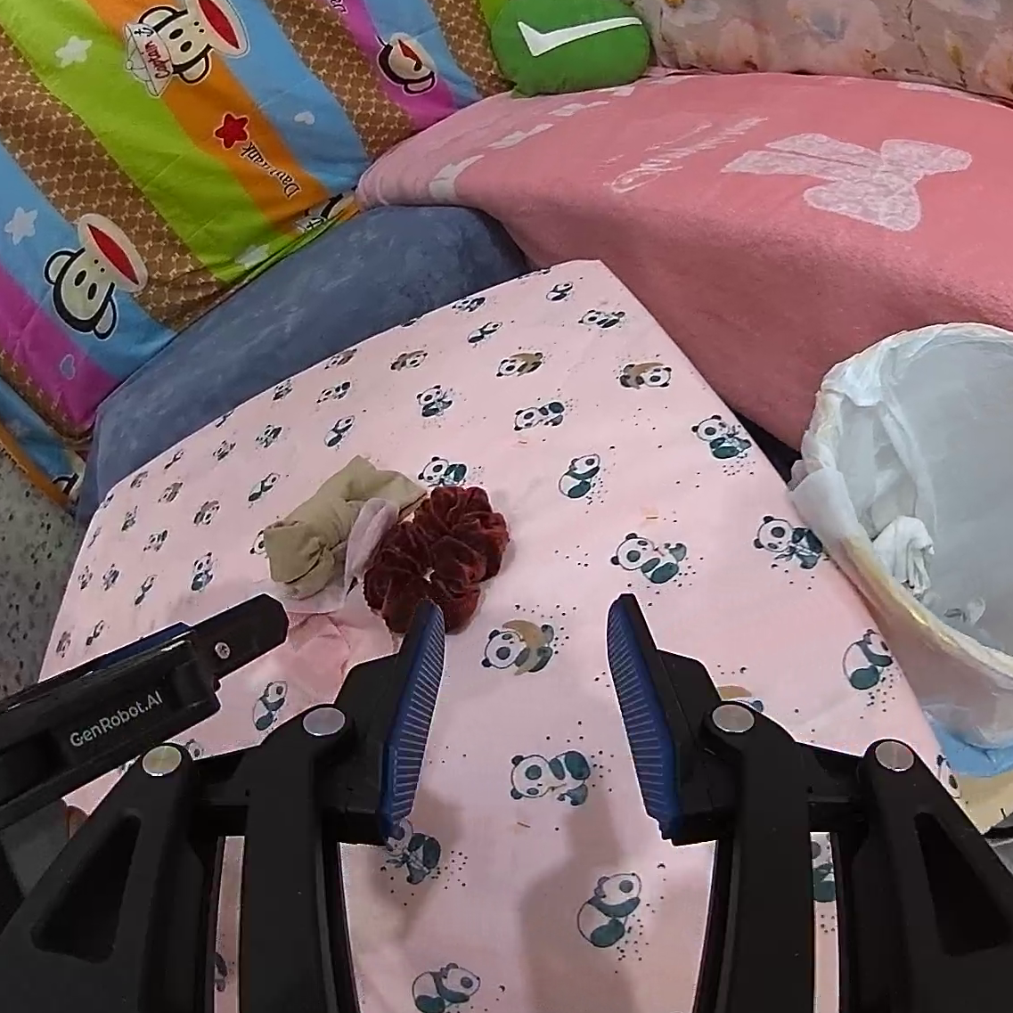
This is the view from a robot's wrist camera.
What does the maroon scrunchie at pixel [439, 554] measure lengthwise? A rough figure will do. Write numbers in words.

Eighty-eight millimetres

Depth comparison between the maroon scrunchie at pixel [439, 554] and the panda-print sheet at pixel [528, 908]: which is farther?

The maroon scrunchie

